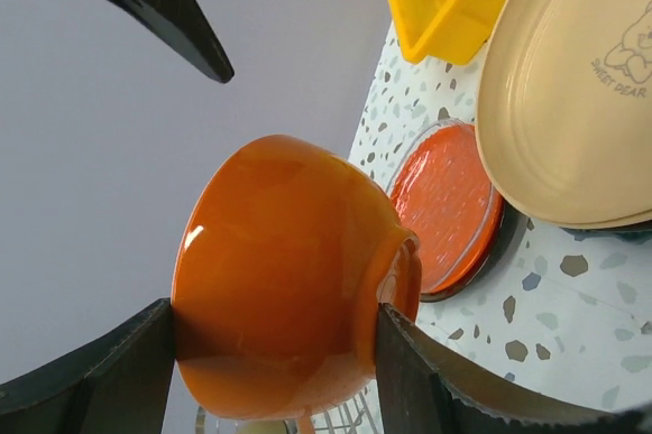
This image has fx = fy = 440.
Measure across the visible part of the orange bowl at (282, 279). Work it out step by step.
Real span ≈ 9.3 cm
Edge pixels: (225, 417), (353, 168)
Apparent span = √((353 - 225)² + (417 - 168)²) = 280 px
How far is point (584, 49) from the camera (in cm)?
25.6
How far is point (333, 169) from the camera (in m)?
0.14
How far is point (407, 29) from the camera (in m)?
0.43
